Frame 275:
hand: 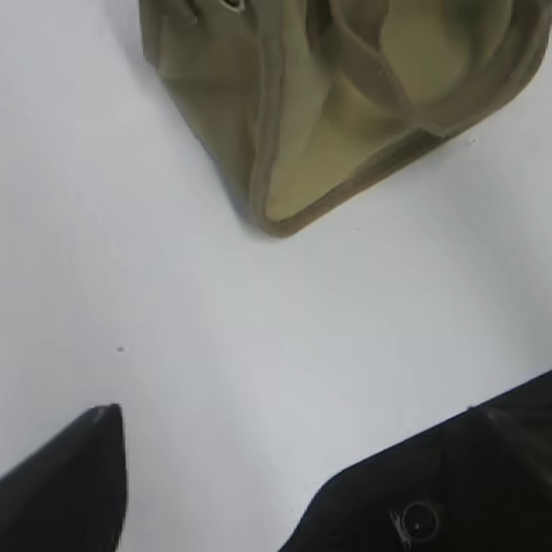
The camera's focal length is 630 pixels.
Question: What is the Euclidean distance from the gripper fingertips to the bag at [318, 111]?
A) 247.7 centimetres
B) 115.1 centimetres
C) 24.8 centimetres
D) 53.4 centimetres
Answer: C

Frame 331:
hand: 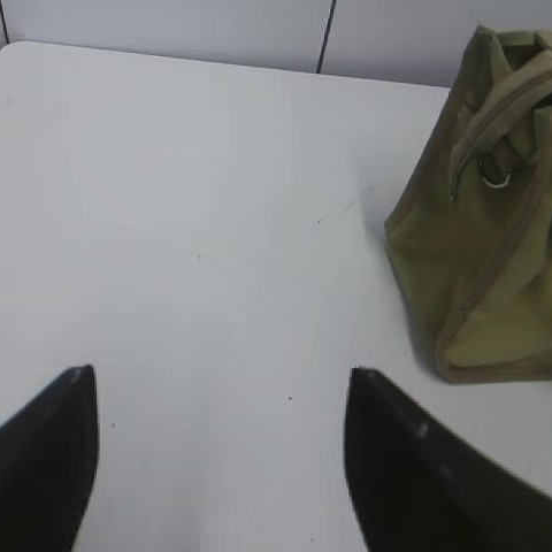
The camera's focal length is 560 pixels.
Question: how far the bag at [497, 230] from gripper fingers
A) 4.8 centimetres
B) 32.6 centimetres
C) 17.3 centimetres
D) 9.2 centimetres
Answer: B

